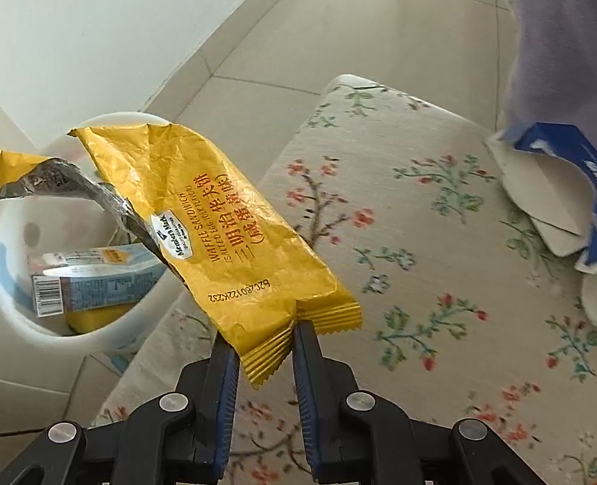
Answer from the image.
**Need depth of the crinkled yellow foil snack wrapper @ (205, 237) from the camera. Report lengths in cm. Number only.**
11.9

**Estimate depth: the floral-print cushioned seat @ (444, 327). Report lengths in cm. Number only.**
16.0

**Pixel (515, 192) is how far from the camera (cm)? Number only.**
18.0

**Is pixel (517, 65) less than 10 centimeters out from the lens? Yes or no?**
no

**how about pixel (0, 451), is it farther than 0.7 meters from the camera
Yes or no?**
no

